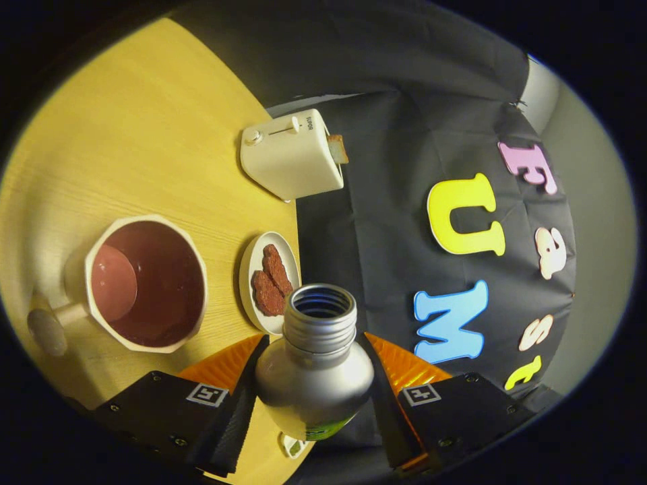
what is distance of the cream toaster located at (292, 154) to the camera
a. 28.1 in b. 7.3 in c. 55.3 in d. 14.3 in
d

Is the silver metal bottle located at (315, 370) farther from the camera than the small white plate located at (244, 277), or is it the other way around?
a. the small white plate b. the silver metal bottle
a

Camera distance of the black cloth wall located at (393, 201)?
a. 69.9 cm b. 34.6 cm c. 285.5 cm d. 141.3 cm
a

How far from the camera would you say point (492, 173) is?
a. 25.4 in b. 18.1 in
a

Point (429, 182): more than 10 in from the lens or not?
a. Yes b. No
a

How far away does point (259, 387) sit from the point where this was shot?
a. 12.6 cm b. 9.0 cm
b

